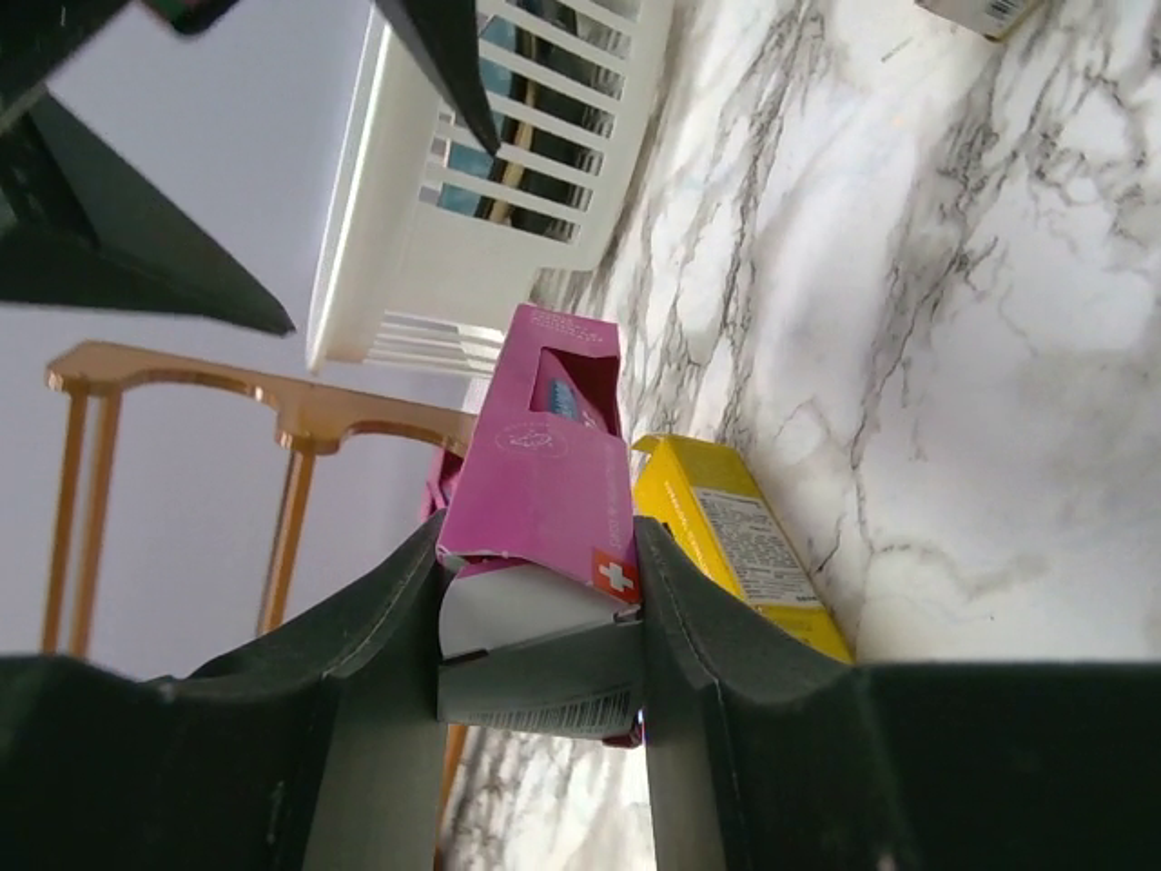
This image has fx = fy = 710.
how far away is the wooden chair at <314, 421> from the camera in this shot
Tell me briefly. The depth is 473 mm.
